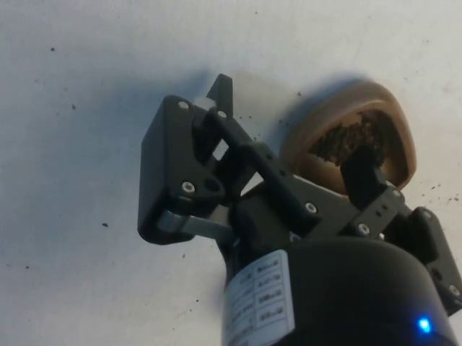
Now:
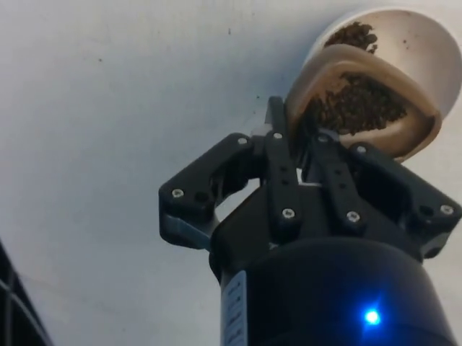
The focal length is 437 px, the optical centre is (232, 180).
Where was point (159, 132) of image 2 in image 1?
[80, 321]
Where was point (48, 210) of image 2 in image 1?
out of view
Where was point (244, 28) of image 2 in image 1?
[198, 254]
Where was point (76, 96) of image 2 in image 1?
out of view
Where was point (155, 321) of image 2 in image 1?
out of view
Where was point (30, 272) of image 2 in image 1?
out of view
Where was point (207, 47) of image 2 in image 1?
[156, 264]
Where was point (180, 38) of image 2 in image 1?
[129, 256]
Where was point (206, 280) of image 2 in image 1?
out of view
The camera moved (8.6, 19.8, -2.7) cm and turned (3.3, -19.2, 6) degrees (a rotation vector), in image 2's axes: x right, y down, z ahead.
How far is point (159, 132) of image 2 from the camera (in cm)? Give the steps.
In image 1: (80, 321)
Lens distortion: small
Corrected for the turn = (80, 321) rotated by (-3.3, 19.2, -6) degrees = (247, 349)
Shift in y = 349 − 132 = 217 px
Pixels from centre = 349 − 180 = 169 px
Depth = (focal length × move down − pixels from centre × move ahead) / shift = (437 × 19.8 − 169 × (-2.7)) / 217 = (8652.6 − (-456.3)) / 217 = 9108.9 / 217 = 42.0 cm
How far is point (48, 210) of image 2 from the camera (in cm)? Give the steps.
In image 1: out of view, so can't triangulate
Depth ≈ 49.8 cm
